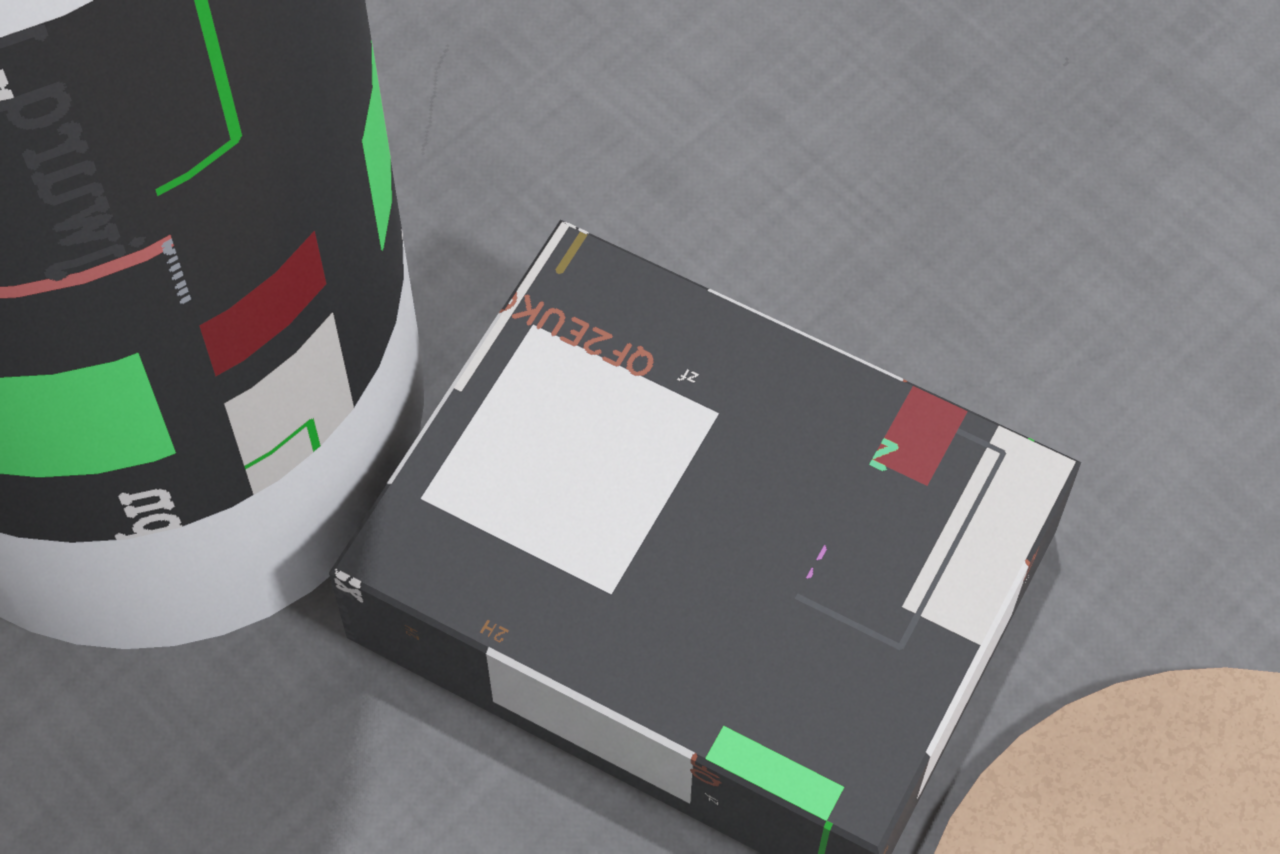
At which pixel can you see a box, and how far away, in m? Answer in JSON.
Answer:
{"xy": [704, 552], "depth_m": 0.357}

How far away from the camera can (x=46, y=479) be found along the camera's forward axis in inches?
12.80

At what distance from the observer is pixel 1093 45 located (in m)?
0.432

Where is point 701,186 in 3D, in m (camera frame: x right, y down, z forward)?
(0.011, -0.041, 0.418)

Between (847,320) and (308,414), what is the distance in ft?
0.345

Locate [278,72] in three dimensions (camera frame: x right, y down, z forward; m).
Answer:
(-0.041, -0.041, 0.279)

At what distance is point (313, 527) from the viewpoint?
36.8 centimetres

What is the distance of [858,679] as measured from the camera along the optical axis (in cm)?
34.8

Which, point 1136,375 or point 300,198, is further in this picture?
point 1136,375

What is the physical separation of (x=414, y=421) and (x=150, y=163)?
4.84 inches

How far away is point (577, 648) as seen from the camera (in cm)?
35.0

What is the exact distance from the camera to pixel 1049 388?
15.76 inches

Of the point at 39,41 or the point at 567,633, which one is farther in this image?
the point at 567,633

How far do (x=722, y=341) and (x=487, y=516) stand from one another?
4.6 centimetres

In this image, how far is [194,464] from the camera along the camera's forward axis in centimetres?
33.1

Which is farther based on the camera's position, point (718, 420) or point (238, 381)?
point (718, 420)

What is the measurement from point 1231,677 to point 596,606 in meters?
0.099

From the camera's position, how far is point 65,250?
277 mm
